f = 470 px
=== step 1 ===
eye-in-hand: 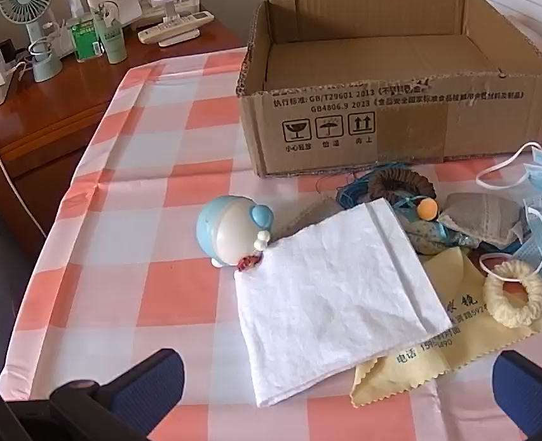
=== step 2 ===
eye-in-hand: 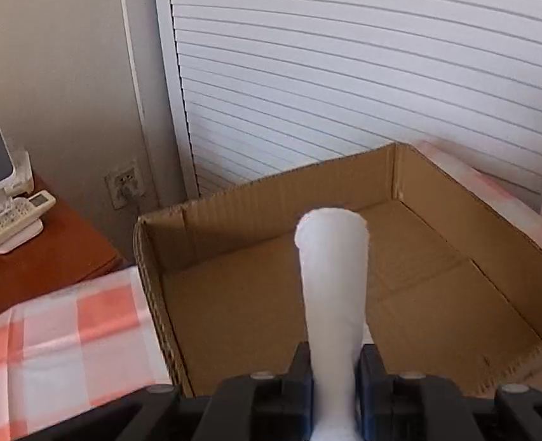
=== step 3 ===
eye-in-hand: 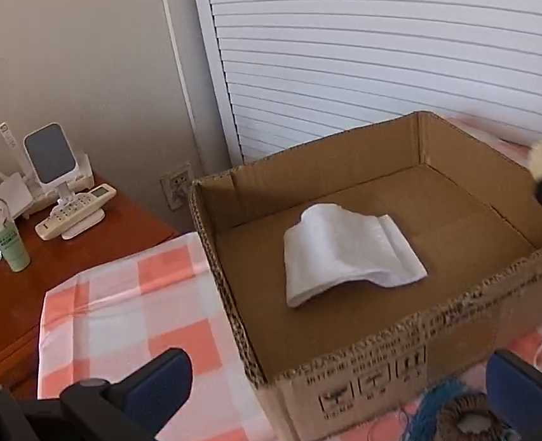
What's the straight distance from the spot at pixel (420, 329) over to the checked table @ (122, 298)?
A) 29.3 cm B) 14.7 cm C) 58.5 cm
A) 29.3 cm
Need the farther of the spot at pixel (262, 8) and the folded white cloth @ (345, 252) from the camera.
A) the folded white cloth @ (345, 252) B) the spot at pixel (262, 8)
B) the spot at pixel (262, 8)
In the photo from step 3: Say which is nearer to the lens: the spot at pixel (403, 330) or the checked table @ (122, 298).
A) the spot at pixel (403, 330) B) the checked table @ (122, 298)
A) the spot at pixel (403, 330)
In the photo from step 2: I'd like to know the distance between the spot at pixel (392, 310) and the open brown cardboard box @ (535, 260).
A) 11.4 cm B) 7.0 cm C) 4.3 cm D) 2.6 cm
A) 11.4 cm
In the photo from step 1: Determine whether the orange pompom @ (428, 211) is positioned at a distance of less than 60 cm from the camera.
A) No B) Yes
B) Yes
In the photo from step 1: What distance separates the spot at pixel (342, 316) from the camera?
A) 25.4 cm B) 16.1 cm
A) 25.4 cm
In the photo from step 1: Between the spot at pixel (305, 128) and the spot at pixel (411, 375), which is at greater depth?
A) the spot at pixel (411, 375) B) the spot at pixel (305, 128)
B) the spot at pixel (305, 128)
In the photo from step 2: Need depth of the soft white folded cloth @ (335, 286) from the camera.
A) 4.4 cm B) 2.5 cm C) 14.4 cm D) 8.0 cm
C) 14.4 cm
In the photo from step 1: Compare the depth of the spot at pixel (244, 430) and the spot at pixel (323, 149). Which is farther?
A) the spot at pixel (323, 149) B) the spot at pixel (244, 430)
A) the spot at pixel (323, 149)
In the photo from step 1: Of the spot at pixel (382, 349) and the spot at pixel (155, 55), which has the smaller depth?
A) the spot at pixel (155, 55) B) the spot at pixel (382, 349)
B) the spot at pixel (382, 349)
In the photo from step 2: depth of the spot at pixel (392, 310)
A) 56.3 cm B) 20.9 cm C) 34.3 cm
C) 34.3 cm
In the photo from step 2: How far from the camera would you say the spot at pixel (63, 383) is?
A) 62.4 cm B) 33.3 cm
B) 33.3 cm
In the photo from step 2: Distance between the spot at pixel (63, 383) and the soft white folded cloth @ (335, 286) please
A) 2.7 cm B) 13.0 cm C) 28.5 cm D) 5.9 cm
C) 28.5 cm
